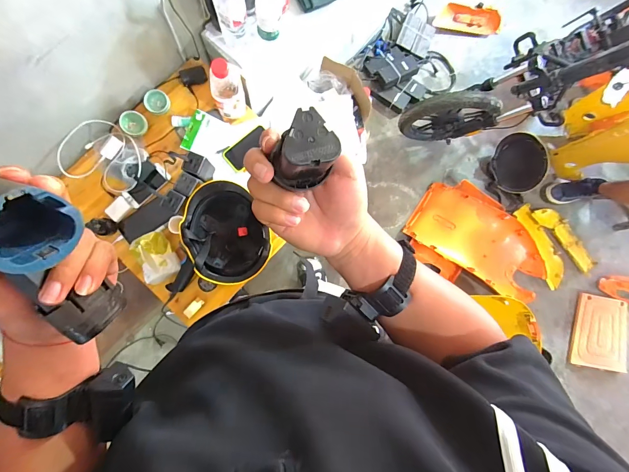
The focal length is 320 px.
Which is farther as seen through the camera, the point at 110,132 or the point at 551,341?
the point at 551,341

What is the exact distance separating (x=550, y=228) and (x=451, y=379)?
62.82 inches

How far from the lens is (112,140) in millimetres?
830

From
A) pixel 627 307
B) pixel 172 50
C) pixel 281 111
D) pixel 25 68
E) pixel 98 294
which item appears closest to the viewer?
pixel 98 294

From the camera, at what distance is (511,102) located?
4.629ft

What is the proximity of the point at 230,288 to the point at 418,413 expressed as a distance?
0.739 m

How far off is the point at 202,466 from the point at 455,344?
0.844 feet

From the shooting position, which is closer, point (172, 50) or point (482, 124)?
point (172, 50)

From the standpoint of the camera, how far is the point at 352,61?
1434 mm

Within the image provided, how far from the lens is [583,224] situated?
1.534 metres

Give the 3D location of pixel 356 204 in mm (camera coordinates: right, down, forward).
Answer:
(37, -29, 286)

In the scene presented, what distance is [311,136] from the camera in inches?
7.89

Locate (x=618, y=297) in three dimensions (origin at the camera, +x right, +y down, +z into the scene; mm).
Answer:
(1445, 289, 1582)

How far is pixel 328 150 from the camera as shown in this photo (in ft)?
0.663

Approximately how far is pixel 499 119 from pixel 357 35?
0.732 meters

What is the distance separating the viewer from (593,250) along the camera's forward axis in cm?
158.2

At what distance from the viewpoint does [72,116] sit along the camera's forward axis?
0.747 meters

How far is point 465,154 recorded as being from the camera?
4.932ft

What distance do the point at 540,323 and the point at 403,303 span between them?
5.090 feet

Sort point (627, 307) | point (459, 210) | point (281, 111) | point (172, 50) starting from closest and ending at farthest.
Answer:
point (172, 50)
point (281, 111)
point (459, 210)
point (627, 307)

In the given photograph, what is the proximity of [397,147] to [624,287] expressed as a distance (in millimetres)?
1229

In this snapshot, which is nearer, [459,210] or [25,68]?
[25,68]

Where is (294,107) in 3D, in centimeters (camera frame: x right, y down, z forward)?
(-7.2, -45.9, 110.6)
